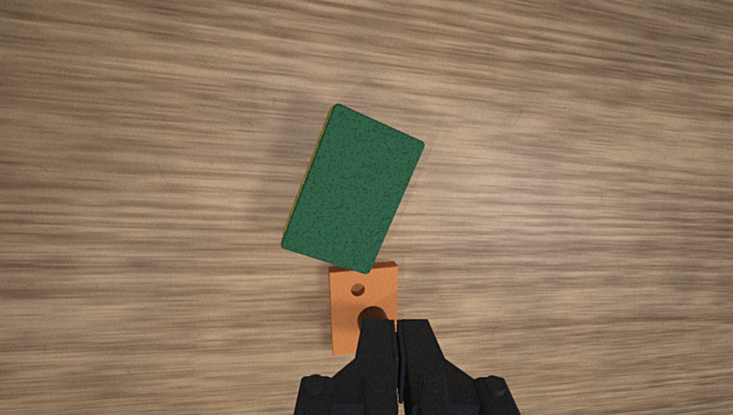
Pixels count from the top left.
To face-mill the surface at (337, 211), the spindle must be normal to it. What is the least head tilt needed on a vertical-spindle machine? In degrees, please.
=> 0
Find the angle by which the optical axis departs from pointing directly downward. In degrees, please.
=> 18
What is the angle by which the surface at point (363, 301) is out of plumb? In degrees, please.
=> 90
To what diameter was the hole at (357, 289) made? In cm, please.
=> 1
